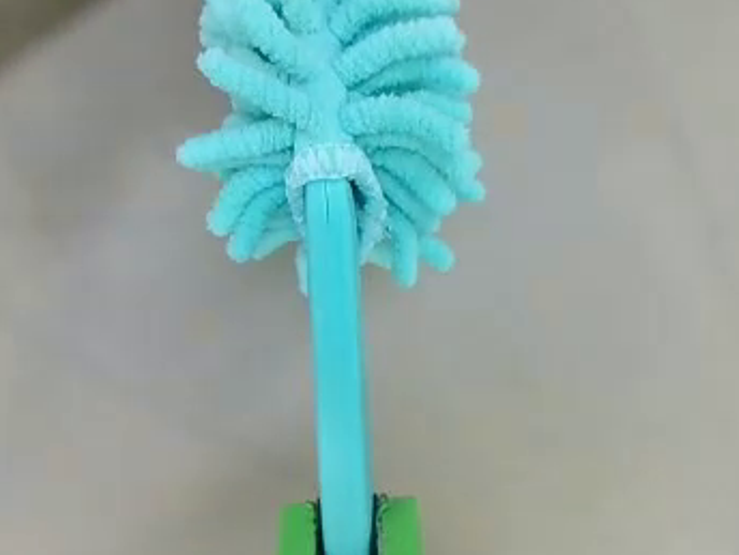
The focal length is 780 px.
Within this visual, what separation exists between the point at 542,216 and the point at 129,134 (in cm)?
18.8

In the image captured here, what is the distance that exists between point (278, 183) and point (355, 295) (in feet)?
0.090

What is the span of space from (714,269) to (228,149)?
0.909 feet

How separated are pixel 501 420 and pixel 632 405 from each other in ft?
0.206

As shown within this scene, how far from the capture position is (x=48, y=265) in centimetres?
33.1

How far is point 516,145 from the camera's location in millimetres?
344

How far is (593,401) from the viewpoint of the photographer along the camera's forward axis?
341mm

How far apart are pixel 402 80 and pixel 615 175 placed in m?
0.222

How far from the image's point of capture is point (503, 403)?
0.339m

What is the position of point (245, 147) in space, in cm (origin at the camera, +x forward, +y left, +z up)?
(14.6, 2.3, 2.5)

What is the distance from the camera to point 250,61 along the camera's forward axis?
144 millimetres

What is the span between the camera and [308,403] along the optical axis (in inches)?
13.17

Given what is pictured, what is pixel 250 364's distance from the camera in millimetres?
334

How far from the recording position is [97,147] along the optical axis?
0.334 metres

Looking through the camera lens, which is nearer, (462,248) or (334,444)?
(334,444)

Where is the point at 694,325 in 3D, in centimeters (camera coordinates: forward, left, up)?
(34.5, -15.3, -2.1)

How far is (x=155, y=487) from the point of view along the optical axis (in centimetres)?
32.9

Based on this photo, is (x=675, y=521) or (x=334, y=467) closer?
(x=334, y=467)

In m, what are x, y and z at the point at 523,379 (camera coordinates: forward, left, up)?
(0.340, -0.068, -0.044)

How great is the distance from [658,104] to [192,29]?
219mm

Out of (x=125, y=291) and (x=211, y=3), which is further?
(x=125, y=291)
